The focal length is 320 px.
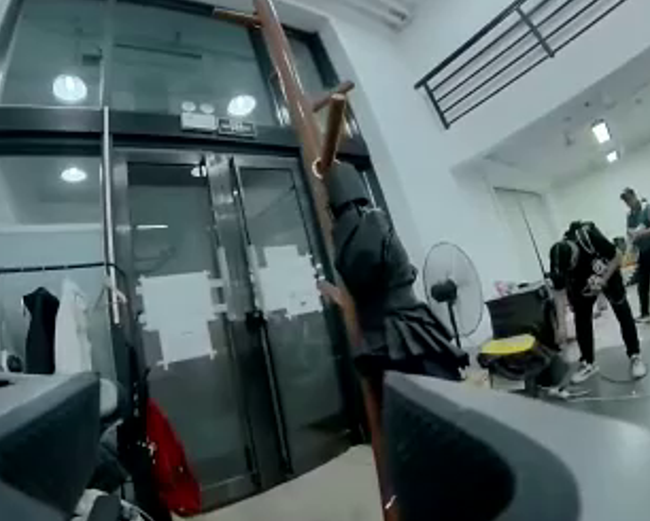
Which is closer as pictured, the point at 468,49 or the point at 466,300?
the point at 466,300

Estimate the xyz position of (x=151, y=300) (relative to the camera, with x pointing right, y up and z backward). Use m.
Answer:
(-1.002, -0.262, -1.704)

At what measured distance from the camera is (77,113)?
1.531 meters

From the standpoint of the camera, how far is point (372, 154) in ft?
10.681

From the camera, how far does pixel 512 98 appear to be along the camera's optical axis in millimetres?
3178

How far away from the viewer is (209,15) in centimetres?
266.3

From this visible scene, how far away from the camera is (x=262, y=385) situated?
2034mm

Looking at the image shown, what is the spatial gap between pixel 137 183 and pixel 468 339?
2.842m

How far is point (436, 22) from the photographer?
143.84 inches

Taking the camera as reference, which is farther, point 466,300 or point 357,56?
point 357,56

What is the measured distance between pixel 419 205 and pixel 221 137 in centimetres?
195.7

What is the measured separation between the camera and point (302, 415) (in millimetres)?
2169

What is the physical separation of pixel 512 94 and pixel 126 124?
149.69 inches

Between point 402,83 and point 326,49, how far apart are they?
105.7 centimetres

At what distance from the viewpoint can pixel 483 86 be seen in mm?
3418

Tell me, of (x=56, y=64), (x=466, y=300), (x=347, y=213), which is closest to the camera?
(x=347, y=213)

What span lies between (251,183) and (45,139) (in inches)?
59.39

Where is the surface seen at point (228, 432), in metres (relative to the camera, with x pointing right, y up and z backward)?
(-0.544, -1.078, -1.821)

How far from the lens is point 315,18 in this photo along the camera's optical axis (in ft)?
10.813

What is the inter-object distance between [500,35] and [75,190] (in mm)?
4467

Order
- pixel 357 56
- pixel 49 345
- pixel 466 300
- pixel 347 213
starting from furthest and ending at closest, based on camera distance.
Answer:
pixel 357 56, pixel 466 300, pixel 49 345, pixel 347 213

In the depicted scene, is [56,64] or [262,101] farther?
[262,101]

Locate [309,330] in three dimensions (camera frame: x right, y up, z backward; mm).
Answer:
(-106, -511, -2354)
